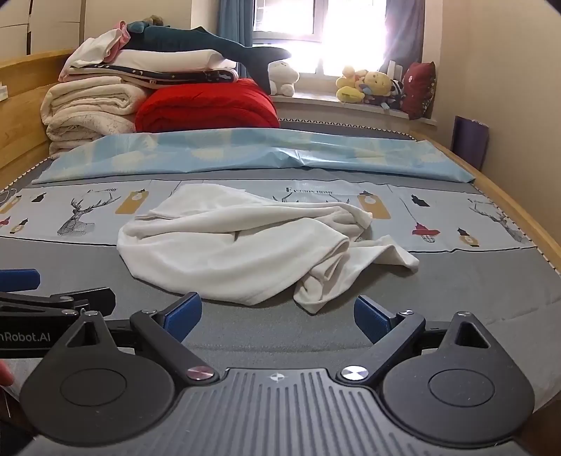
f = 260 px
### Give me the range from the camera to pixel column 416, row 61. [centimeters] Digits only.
143.9

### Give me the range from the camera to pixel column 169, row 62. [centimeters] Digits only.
84.5

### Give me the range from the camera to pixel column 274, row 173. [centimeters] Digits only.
77.3

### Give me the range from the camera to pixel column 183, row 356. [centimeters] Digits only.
6.6

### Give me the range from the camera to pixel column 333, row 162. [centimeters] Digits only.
80.9

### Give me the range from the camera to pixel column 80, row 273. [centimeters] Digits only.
39.1

